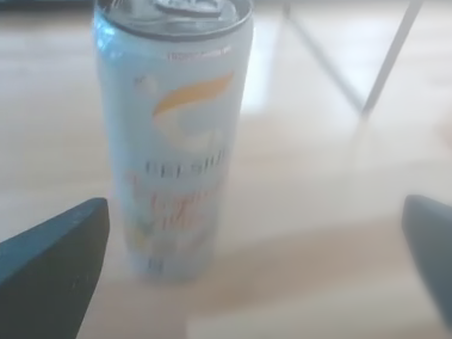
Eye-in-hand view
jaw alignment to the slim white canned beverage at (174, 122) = Left: 26 mm, up: 19 mm
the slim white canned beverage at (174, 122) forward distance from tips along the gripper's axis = 32 mm
